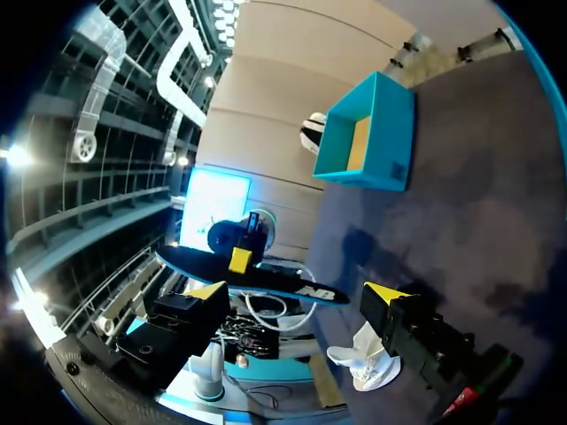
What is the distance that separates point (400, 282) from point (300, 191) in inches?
72.32

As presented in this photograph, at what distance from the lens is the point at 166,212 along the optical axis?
5561 millimetres

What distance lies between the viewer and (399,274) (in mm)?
377

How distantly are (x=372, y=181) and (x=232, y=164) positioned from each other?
5.867 ft

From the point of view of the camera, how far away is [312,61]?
1605 mm

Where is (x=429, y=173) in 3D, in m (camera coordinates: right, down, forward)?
(0.300, -0.099, 0.335)

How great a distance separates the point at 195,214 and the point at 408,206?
186.4cm

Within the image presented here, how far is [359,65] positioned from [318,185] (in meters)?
1.615

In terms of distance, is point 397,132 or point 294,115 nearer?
point 397,132

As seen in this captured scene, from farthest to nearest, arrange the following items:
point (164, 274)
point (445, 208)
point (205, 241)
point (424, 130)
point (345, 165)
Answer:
point (164, 274), point (205, 241), point (345, 165), point (424, 130), point (445, 208)

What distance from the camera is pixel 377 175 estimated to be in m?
0.384

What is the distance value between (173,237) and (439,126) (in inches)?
291.72

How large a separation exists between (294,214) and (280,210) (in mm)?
177

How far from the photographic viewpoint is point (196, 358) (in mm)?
358

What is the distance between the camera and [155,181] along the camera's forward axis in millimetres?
5045

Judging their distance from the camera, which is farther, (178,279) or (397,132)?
(178,279)

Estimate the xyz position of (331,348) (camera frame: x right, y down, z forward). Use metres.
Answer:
(0.070, 0.258, 0.298)

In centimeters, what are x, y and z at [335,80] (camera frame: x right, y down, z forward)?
(48.5, -170.6, 181.5)

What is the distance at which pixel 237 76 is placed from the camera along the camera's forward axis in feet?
5.248

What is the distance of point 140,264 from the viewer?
4.412 metres

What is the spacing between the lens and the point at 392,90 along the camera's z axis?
1.161ft

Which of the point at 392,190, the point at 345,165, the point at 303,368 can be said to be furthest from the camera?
the point at 303,368

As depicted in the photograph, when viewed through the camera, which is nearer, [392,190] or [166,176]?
[392,190]
